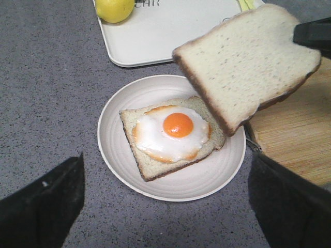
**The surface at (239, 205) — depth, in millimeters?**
Approximately 312 millimeters.

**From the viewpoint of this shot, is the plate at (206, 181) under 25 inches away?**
yep

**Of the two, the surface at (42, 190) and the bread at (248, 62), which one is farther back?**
The farther one is the bread at (248, 62).

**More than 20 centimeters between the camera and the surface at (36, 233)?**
nope

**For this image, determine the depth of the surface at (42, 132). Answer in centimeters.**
That's 34.7 centimeters.

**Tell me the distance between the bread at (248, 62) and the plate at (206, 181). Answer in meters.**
My estimate is 0.153 meters.

